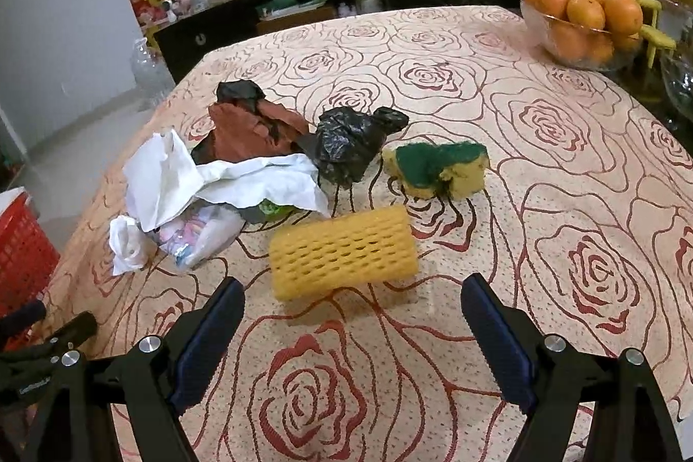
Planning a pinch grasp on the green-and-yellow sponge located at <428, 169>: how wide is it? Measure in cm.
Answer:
About 3.0 cm
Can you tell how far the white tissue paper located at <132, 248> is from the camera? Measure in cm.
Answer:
About 17.3 cm
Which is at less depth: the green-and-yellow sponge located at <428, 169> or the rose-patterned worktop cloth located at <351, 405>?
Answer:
The rose-patterned worktop cloth
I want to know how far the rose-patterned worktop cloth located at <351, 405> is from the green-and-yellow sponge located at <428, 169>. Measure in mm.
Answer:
About 136 mm
